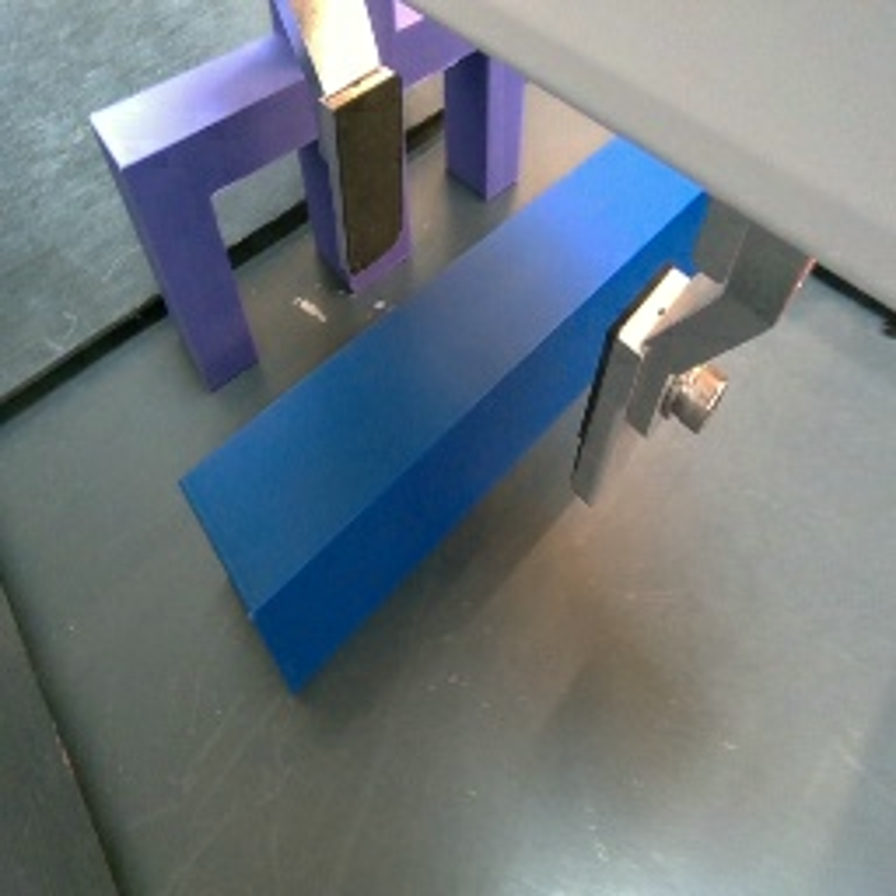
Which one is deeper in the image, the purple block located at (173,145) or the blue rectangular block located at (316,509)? the purple block
